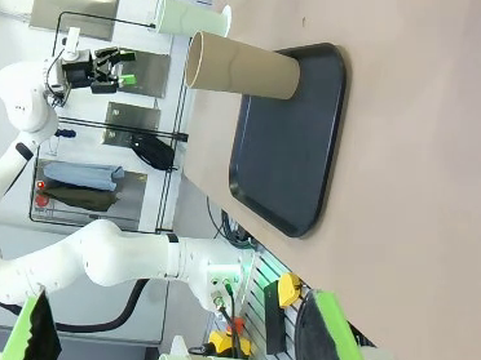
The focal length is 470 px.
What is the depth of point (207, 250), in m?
1.11
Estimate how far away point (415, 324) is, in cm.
37.1
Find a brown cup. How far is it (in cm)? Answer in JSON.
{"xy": [226, 65], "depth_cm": 63.2}
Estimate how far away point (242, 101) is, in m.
0.87
